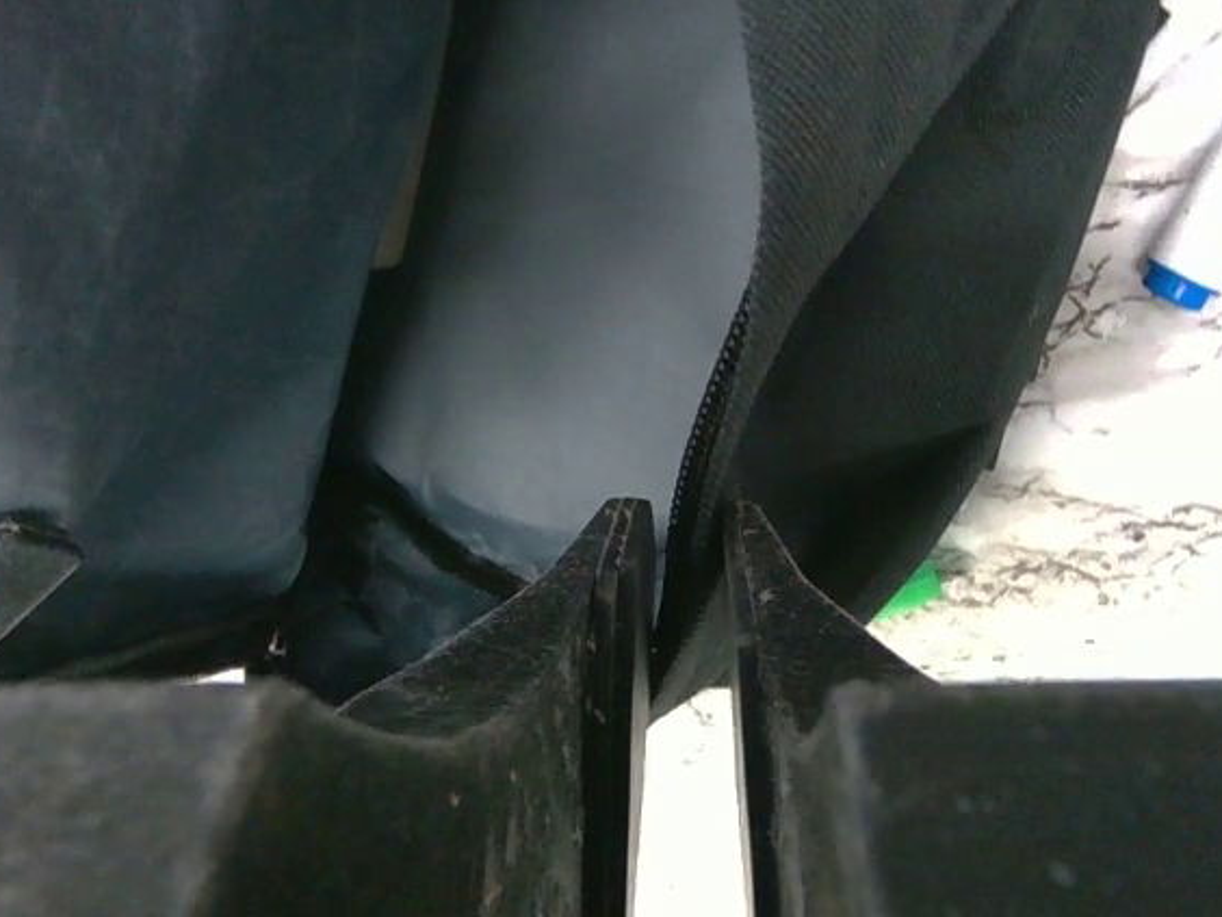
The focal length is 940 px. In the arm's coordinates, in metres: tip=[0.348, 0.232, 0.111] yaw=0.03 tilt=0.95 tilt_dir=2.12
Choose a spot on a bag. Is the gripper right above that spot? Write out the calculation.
Bag: pixel (557, 109)
Where the gripper would land: (925, 449)
Offset right in the picture ≈ -0.087 m
Offset up in the picture ≈ 0.086 m
Picture right, in the arm's axes = (cos(yaw), sin(yaw)) = (cos(0.03), sin(0.03)) = (1.000, 0.030)
Picture up, in the arm's axes = (-sin(yaw), cos(yaw)) = (-0.030, 1.000)
Move = offset right * picture right + offset up * picture up = -0.087 * (1.000, 0.030) + 0.086 * (-0.030, 1.000) = (-0.090, 0.083) m
Target = tip + move = (0.348, 0.232) + (-0.090, 0.083) = (0.258, 0.315) m
Length of the move = sqrt((-0.090)^2 + 0.083^2) = 0.122 m
Lined up (within 0.02 m)? 0.122 >= 0.02, so no
